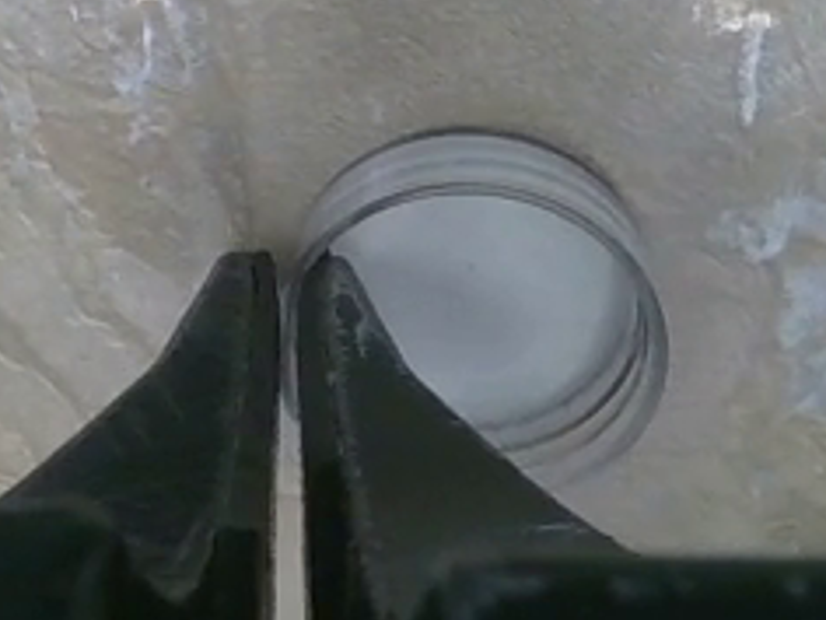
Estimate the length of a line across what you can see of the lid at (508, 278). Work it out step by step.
Real size ~ 4.3 cm
Endpoints: (375, 151), (649, 412)
Size in pixels = sqrt((649 - 375)**2 + (412 - 151)**2) = 378 px
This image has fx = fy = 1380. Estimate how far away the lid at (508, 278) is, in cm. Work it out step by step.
Distance = focal length * real size / size in pixels = 1380 * 4.3 / 378 = 15.7 cm
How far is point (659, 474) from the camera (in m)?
0.16
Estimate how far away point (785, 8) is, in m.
0.14
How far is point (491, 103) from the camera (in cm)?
14.5
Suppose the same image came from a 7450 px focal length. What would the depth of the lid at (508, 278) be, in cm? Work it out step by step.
Distance = focal length * real size / size in pixels = 7450 * 4.3 / 378 = 84.7 cm
